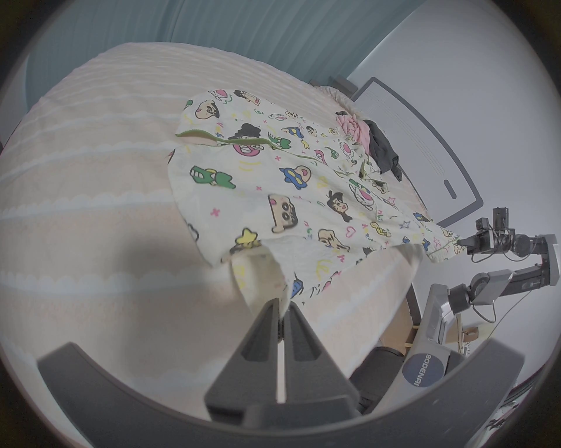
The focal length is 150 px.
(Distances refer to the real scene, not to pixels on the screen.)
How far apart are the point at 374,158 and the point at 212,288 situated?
70.0 cm

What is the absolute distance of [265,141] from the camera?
20.9cm

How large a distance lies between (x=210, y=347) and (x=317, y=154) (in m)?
0.34

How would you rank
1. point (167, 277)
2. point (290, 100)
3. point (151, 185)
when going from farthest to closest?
point (290, 100) > point (151, 185) > point (167, 277)

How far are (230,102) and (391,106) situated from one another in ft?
5.26

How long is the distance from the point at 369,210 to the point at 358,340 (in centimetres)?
20.9

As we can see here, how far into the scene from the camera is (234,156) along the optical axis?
0.566 ft

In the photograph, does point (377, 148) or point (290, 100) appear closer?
point (290, 100)

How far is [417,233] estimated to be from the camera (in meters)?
0.26

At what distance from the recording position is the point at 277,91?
1.453 ft

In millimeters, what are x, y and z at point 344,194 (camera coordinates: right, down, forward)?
(112, -50, 247)

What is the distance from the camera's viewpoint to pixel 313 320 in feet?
0.43

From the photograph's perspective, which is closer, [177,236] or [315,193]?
[177,236]

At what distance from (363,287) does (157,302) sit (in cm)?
23.0

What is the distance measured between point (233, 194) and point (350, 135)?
1.891 ft

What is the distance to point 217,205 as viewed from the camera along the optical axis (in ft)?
0.41

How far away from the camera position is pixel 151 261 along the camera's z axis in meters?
0.10

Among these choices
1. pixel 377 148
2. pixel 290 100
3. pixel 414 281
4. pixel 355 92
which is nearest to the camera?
pixel 414 281

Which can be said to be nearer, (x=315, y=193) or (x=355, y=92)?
(x=315, y=193)

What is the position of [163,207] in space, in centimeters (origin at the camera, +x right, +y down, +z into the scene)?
(-10.5, -1.5, 11.6)

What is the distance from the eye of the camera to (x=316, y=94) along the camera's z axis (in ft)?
2.64

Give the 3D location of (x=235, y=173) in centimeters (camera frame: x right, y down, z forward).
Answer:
(-5.0, -5.7, 16.4)

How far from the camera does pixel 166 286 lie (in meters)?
0.09
